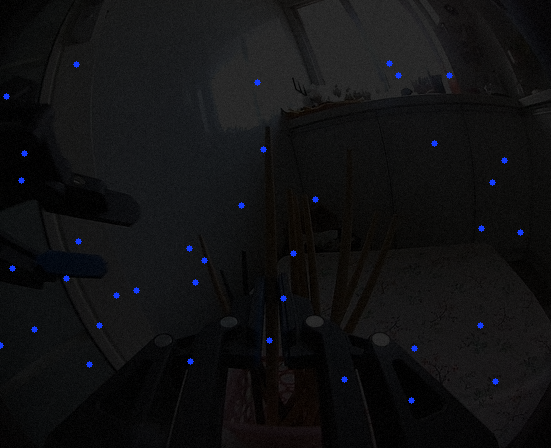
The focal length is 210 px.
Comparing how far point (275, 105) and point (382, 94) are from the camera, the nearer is point (275, 105).
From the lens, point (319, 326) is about 7.4 cm away.
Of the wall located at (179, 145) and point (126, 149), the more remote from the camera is the wall located at (179, 145).
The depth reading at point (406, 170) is 70.2 cm.
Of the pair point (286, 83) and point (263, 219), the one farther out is point (286, 83).
